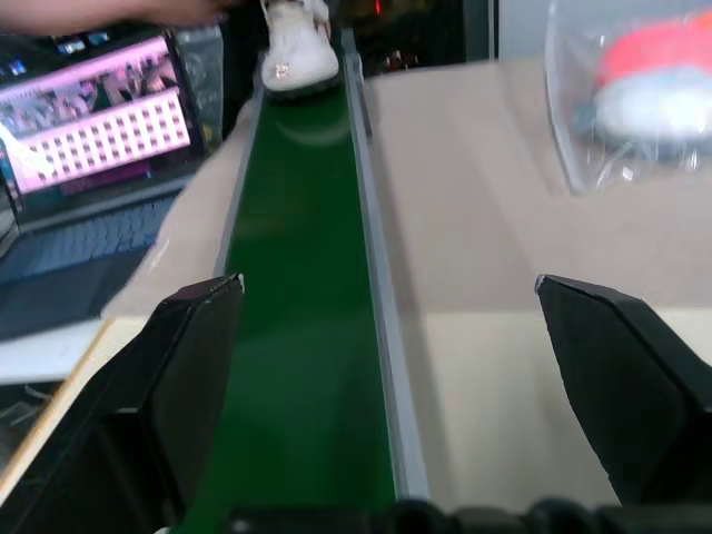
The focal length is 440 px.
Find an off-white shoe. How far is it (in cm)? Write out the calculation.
Location: (300, 66)
Opposite edges: (269, 48), (332, 48)
Size in the image = 332 - 269 = 63 px
Physical size ≈ 5.7 cm
Distance = focal length · physical size / size in the image = 440 · 5.7 / 63 = 39.8 cm
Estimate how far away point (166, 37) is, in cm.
56.8
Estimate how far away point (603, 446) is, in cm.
7.8
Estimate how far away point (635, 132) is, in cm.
29.1
